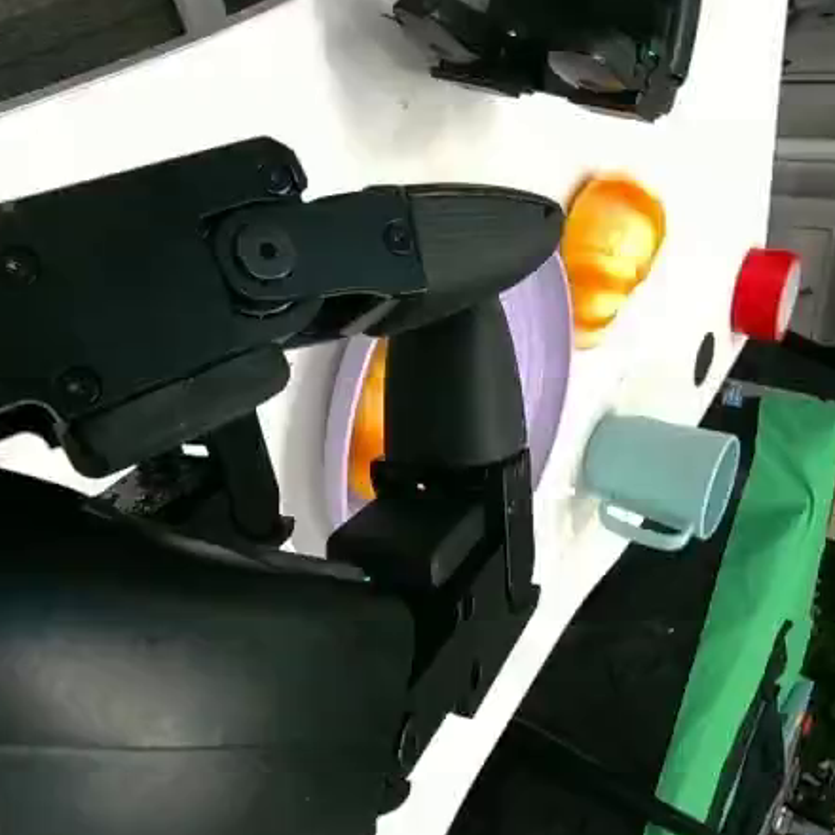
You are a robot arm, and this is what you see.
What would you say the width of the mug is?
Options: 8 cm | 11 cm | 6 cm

11 cm

